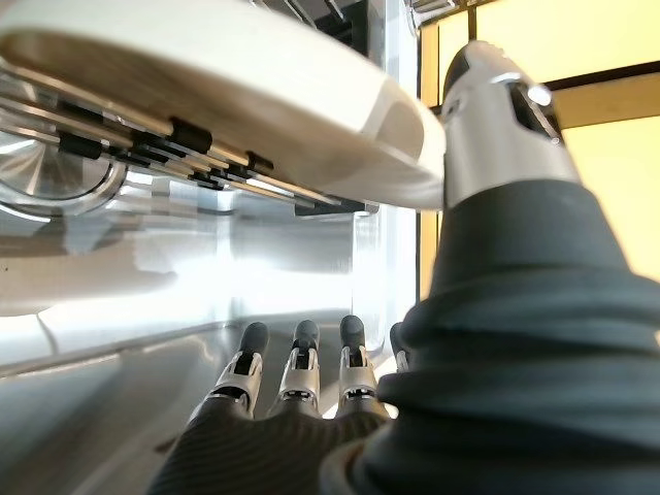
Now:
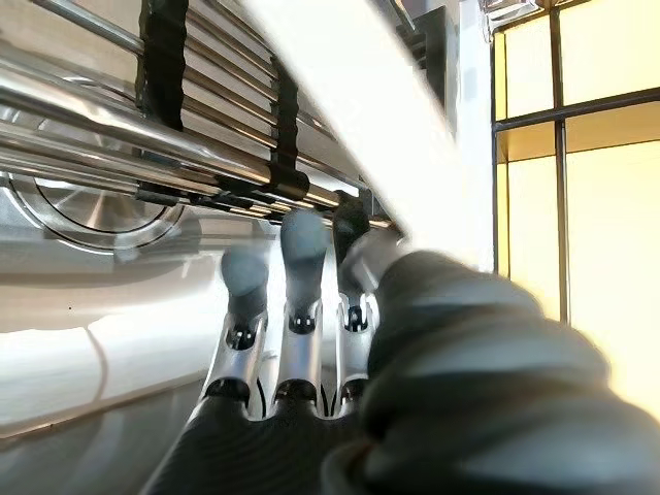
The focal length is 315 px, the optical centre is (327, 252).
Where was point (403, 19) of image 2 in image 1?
[331, 8]
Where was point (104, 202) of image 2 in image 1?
[43, 169]
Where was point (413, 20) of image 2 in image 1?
[340, 9]
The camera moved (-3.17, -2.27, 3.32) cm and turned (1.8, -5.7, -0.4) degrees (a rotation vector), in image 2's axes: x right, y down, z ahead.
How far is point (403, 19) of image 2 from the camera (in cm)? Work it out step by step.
In image 1: (331, 8)
Lens distortion: small
Without the rotation = (331, 8) rotated by (-1.8, 5.7, 0.4) degrees = (364, 22)
Parallax in x = 364 - 403 = -39 px
Pixels from centre = 364 - 327 = 37 px
Depth = (focal length * move right - pixels from centre * move ahead) / parallax = (315 * (-3.17) - 37 * 3.32) / (-39) = (-998.55 - 122.84) / (-39) = -1121.39 / (-39) = 28.8 cm
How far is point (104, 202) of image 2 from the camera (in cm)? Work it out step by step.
In image 1: (43, 169)
Lens distortion: small
Without the rotation = (43, 169) rotated by (-1.8, 5.7, 0.4) degrees = (98, 184)
Parallax in y = 184 - 202 = -18 px
Pixels from centre = 184 - 252 = -68 px
Depth = (focal length * move down - pixels from centre * move ahead) / parallax = (315 * (-2.27) - (-68) * 3.32) / (-18) = (-715.05 - (-225.76)) / (-18) = -489.29 / (-18) = 27.2 cm
